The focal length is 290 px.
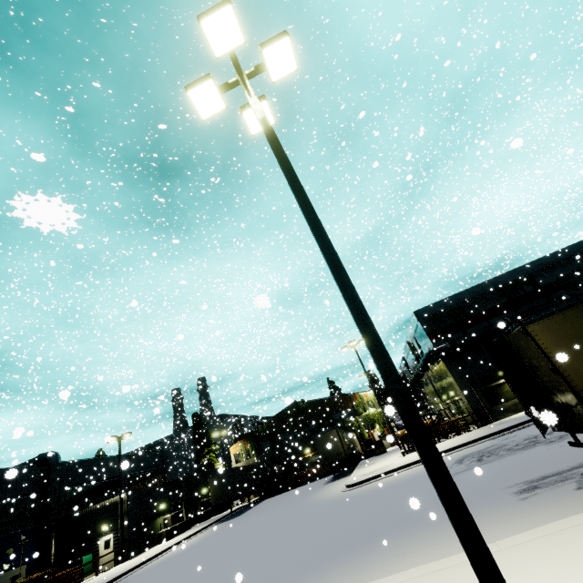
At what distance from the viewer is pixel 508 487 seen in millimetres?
9125

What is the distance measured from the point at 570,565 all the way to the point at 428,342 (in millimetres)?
25705

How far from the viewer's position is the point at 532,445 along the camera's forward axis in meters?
13.0

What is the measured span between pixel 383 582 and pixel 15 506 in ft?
116

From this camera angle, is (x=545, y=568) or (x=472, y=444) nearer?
(x=545, y=568)

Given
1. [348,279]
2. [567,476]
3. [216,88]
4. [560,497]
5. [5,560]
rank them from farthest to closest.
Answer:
[5,560] → [567,476] → [560,497] → [216,88] → [348,279]

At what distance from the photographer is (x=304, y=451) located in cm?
4272

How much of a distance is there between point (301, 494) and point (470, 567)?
85.4 ft

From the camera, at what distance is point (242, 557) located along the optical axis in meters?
12.9

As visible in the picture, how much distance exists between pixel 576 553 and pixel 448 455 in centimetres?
1615

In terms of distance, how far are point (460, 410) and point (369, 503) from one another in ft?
67.0

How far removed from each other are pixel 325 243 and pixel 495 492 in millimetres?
10553

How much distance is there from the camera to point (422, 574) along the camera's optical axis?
5539 millimetres

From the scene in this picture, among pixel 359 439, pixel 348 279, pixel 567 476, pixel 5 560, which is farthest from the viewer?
pixel 359 439

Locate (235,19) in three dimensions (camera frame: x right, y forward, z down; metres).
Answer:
(-1.05, 5.44, -5.08)

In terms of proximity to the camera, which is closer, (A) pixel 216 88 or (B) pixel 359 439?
(A) pixel 216 88

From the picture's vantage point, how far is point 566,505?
6.73 meters

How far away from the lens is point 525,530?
6.32 metres

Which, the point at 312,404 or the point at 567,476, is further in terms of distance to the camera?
the point at 312,404

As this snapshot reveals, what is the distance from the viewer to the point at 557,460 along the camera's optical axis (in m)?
9.88

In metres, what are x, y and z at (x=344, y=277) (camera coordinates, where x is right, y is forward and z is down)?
(0.67, 3.67, -0.18)

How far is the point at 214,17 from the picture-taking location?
533cm

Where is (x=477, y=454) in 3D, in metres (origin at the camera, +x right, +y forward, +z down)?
(9.92, 15.52, 8.65)
